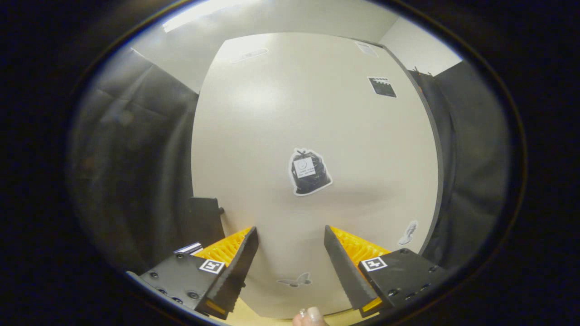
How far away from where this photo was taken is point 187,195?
62.5cm

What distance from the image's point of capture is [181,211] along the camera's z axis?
0.567 metres

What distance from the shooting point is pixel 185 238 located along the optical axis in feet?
1.723

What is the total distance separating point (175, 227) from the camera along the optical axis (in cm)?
50.1

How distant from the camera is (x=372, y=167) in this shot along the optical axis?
151 millimetres

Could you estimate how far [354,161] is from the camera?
15.4 centimetres

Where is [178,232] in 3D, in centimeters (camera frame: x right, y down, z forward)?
(-57.7, 36.7, 50.8)

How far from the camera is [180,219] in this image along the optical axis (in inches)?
21.56

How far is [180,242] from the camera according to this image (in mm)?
487

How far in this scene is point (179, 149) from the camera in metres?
0.601
